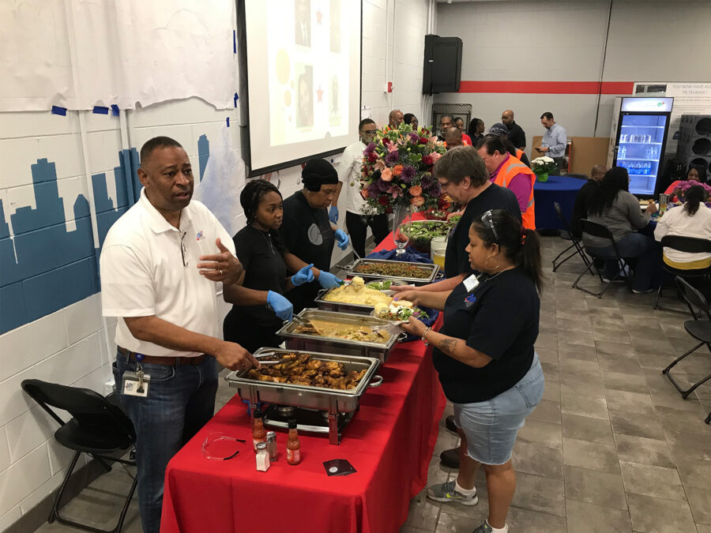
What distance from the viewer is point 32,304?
224cm

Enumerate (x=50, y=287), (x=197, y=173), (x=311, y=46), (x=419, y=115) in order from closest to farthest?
(x=50, y=287) → (x=197, y=173) → (x=311, y=46) → (x=419, y=115)

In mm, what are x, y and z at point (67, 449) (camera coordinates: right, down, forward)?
(-1351, 860, 2531)

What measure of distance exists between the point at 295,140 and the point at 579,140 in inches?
285

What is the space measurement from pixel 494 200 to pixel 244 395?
144 centimetres

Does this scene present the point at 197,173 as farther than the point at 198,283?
Yes

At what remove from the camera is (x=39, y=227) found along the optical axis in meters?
2.24

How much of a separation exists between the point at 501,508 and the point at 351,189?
3.71 meters

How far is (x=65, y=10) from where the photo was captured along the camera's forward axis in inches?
88.6

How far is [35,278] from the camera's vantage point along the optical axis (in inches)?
88.3

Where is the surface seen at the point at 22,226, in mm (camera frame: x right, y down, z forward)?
(-1331, -161, 2156)

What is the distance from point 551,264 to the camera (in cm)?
659

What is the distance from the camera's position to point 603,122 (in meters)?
10.1

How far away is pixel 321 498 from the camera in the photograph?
1.56 metres

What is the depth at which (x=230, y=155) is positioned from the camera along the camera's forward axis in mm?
3729

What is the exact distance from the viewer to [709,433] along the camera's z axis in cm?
325

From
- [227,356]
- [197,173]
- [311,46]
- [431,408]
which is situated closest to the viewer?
[227,356]

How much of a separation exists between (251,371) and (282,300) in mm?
458

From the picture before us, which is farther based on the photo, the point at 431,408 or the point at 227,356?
the point at 431,408

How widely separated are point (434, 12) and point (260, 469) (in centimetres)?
1000

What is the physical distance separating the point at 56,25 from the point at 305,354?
5.56ft

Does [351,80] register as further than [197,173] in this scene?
Yes

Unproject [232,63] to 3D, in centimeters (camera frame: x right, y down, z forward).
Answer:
(-83, -136, 362)
